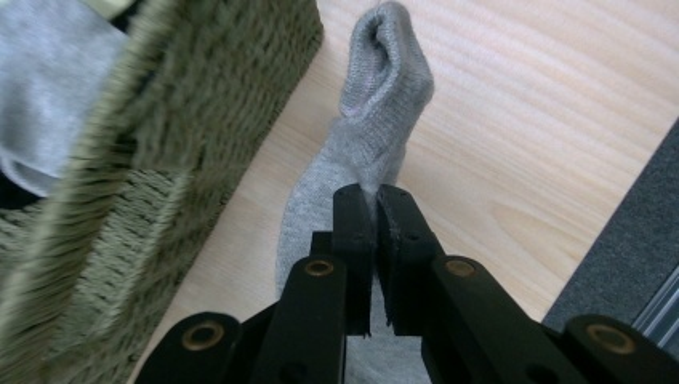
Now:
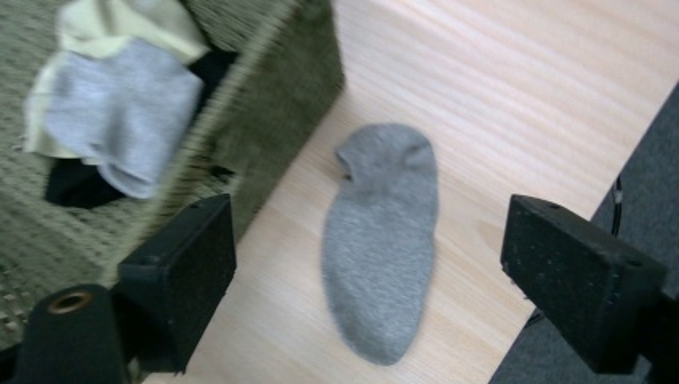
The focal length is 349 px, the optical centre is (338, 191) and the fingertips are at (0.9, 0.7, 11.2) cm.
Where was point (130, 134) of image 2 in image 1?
[39, 120]
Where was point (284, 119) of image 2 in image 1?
[243, 92]
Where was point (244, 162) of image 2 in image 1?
[189, 157]
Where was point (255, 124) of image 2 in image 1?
[196, 105]
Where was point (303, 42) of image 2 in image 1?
out of view
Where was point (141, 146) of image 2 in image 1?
[56, 135]
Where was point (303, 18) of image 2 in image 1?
out of view
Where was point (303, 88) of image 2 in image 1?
[267, 48]
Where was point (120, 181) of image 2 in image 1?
[33, 182]
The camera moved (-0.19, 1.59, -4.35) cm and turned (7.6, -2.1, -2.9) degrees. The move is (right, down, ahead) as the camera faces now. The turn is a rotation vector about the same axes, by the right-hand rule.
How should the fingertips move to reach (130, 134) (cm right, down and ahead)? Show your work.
In image 1: (39, 120)
Lens distortion: small
Corrected for the turn = (39, 120) rotated by (-7.6, 2.1, 2.9) degrees = (69, 155)
Disparity in x = 69 - 130 = -61 px
Pixels from centre = 69 - 338 = -269 px
Depth = (focal length · move right - pixels from centre · move ahead) / disparity = (349 · (-0.19) - (-269) · (-4.35)) / (-61) = (-66.31 - 1170.15) / (-61) = -1236.46 / (-61) = 20.3 cm
Right of the camera = (x - centre x) · depth / focal length = (130 - 338) · 20.3 / 349 = -12.1 cm
Down from the camera = (y - centre y) · depth / focal length = (134 - 191) · 20.3 / 349 = -3.3 cm
From the fingertips = (right, down, depth) - fingertips = (-12.1, -3.3, 20.3) - (0.9, 0.7, 11.2) = (-13.0, -4.0, 9.1) cm
Between the fingers? no
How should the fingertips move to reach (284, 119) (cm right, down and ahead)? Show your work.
In image 1: (243, 92)
Lens distortion: small
Corrected for the turn = (243, 92) rotated by (-7.6, 2.1, 2.9) degrees = (263, 137)
Disparity in x = 263 - 284 = -21 px
Pixels from centre = 263 - 338 = -75 px
Depth = (focal length · move right - pixels from centre · move ahead) / disparity = (349 · (-0.19) - (-75) · (-4.35)) / (-21) = (-66.31 - 326.25) / (-21) = -392.56 / (-21) = 18.7 cm
Right of the camera = (x - centre x) · depth / focal length = (284 - 338) · 18.7 / 349 = -2.9 cm
Down from the camera = (y - centre y) · depth / focal length = (119 - 191) · 18.7 / 349 = -3.9 cm
From the fingertips = (right, down, depth) - fingertips = (-2.9, -3.9, 18.7) - (0.9, 0.7, 11.2) = (-3.8, -4.6, 7.5) cm
Between the fingers? no
